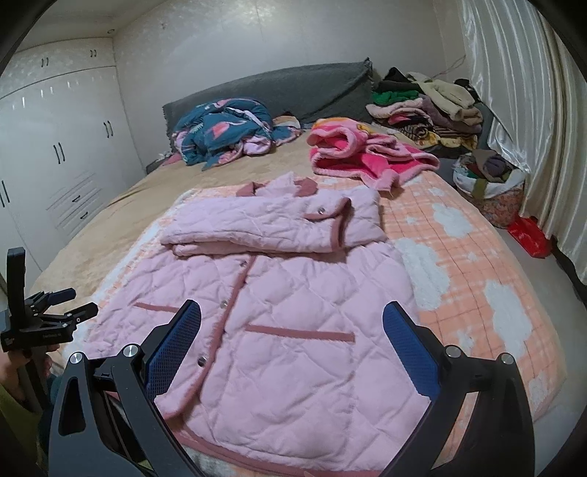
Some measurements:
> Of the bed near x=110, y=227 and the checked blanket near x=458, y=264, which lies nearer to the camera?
Closer: the checked blanket
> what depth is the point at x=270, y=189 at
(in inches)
I'd say 26.4 in.
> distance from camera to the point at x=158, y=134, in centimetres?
Around 224.4 cm.
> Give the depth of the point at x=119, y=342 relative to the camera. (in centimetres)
It's about 27.6 cm away.
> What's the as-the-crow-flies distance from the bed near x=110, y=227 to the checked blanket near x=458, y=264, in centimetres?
131.8 cm or so.
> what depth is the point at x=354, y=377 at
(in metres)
The camera is 0.210 m from the point at x=354, y=377.
